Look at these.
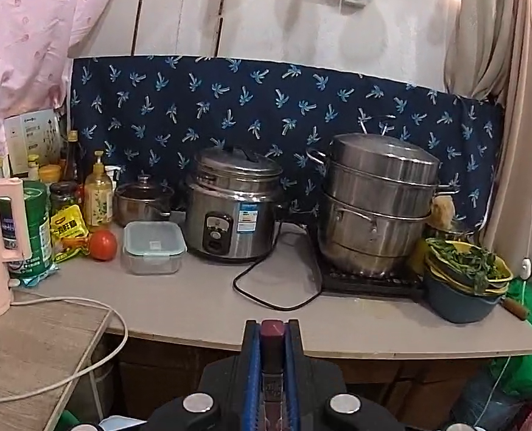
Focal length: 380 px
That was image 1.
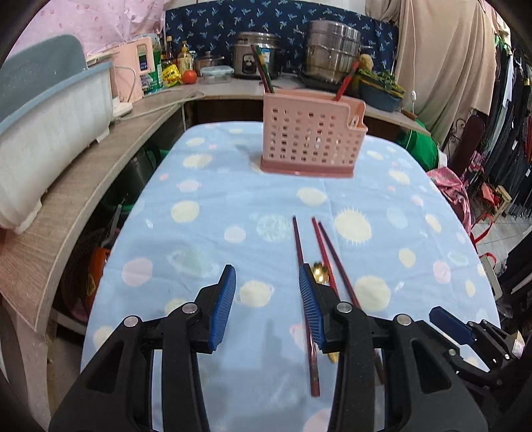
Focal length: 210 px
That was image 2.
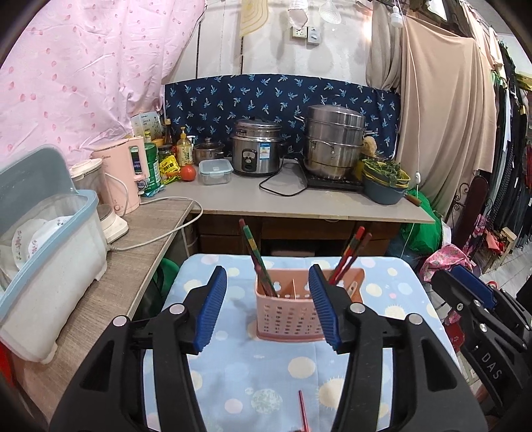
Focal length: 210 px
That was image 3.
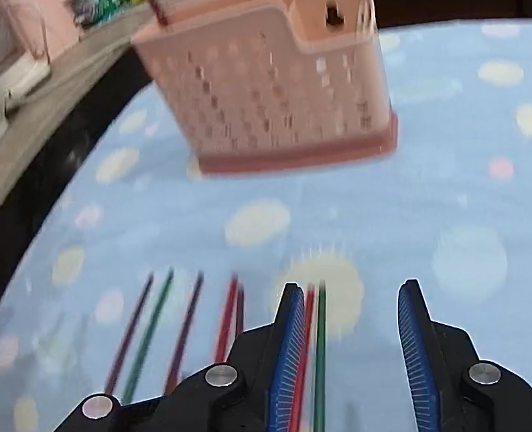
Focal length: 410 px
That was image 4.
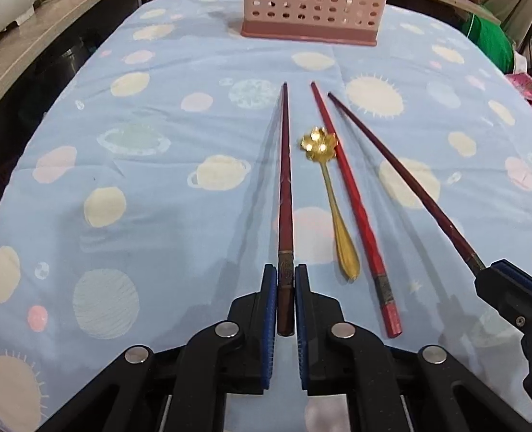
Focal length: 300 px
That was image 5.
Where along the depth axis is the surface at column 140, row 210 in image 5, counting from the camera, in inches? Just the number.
7.6

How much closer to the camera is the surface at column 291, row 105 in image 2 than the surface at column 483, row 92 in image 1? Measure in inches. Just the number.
32.0

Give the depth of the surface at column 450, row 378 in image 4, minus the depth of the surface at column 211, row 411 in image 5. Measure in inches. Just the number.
1.0

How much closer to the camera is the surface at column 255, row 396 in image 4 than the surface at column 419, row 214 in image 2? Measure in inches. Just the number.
9.5

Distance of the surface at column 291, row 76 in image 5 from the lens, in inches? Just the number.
11.0

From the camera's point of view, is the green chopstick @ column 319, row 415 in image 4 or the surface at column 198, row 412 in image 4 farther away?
green chopstick @ column 319, row 415 in image 4

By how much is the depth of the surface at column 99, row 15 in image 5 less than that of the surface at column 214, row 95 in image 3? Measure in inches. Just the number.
20.1

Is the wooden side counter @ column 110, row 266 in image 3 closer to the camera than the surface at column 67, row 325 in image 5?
nope

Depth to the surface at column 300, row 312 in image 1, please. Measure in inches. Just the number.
31.2

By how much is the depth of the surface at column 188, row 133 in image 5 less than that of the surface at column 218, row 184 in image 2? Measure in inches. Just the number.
4.4

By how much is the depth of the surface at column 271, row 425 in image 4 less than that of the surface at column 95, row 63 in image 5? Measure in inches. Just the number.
8.9

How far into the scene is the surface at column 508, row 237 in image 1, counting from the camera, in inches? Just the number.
42.4

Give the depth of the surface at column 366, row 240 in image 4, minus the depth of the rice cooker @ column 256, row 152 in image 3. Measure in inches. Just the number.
-24.5

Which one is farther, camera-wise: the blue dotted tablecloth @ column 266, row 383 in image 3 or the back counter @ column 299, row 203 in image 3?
back counter

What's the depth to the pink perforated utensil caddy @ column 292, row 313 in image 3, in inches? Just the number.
11.5

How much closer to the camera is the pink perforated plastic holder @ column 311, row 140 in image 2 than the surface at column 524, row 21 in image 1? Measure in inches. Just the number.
22.4

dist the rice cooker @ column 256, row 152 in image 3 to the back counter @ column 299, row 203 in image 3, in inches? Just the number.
12.4

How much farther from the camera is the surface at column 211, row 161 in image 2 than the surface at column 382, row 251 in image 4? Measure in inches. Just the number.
5.1

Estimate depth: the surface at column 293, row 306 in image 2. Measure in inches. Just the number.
8.3

